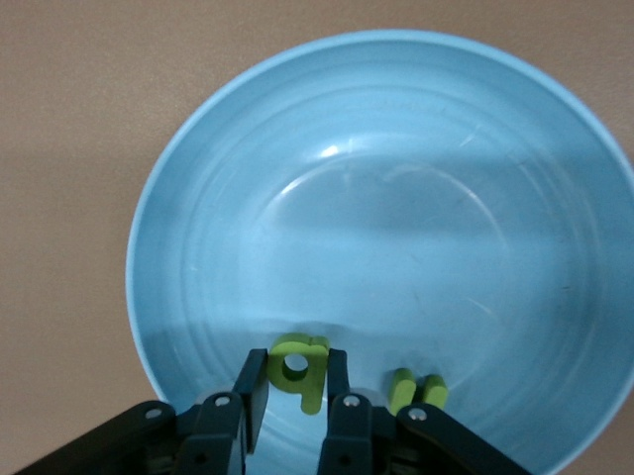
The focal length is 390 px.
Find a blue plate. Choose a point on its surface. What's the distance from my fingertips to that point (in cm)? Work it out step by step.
Where the fingertips would meet: pixel (296, 386), depth ≈ 16.4 cm
Blue plate: pixel (399, 195), depth ≈ 15.7 cm
Ahead = object depth − fingertip depth = 15.7 − 16.4 = -0.7 cm
Right of the fingertips ≈ 4.3 cm
Down from the fingertips ≈ -8.1 cm
Distance = √(ahead² + right² + down²) = √((-0.7)² + 4.3² + (-8.1)²) = 9.2 cm
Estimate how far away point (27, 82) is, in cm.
16.4
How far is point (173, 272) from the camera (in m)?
0.166
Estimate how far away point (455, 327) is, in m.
0.167
